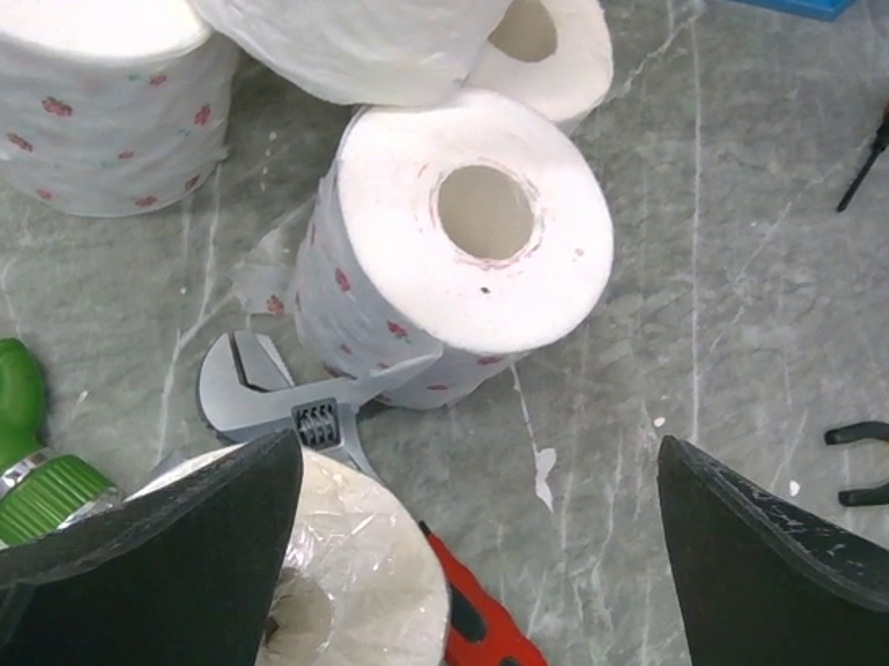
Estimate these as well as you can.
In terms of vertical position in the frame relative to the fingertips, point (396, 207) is further up.
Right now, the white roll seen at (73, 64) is 0.189 meters from the gripper tips.
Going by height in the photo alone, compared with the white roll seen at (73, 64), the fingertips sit lower.
